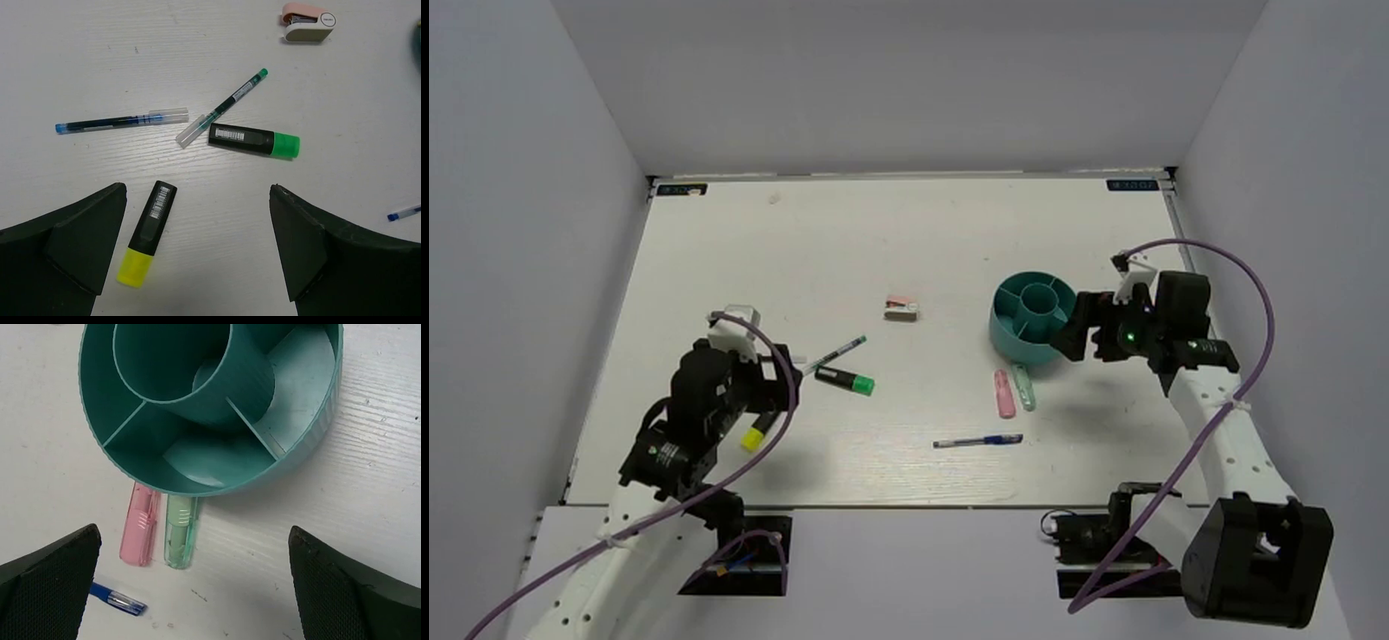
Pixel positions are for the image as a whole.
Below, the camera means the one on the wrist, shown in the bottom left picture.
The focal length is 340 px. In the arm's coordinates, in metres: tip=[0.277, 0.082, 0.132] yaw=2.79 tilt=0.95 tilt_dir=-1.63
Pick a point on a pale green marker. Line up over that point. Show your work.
Pale green marker: pixel (180, 536)
Spot straight below the gripper: (258, 517)
Offset right in the image: about -0.063 m
Offset up in the image: about -0.017 m
Image right, in the arm's axes = (cos(yaw), sin(yaw)) = (cos(2.79), sin(2.79)) = (-0.939, 0.344)
Image up, in the arm's axes = (-sin(yaw), cos(yaw)) = (-0.344, -0.939)
Move = offset right * image right + offset up * image up = -0.063 * (-0.939, 0.344) + (-0.017) * (-0.344, -0.939) = (0.065, -0.006) m
Goal = tip + move = (0.277, 0.082) + (0.065, -0.006) = (0.342, 0.076) m
Distance to move = sqrt(0.065^2 + (-0.006)^2) = 0.065 m
Lined up before moving (within 0.02 m)? 0.065 >= 0.02, so no
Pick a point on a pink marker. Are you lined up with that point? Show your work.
Pink marker: pixel (140, 534)
Spot straight below the gripper: (258, 517)
Offset right in the image: about -0.100 m
Offset up in the image: about -0.017 m
Image right, in the arm's axes = (cos(yaw), sin(yaw)) = (cos(2.79), sin(2.79)) = (-0.939, 0.344)
Image up, in the arm's axes = (-sin(yaw), cos(yaw)) = (-0.344, -0.939)
Move = offset right * image right + offset up * image up = -0.100 * (-0.939, 0.344) + (-0.017) * (-0.344, -0.939) = (0.100, -0.018) m
Goal = tip + move = (0.277, 0.082) + (0.100, -0.018) = (0.377, 0.064) m
Distance to move = sqrt(0.100^2 + (-0.018)^2) = 0.102 m
Lined up (within 0.02 m)? 0.102 >= 0.02, so no
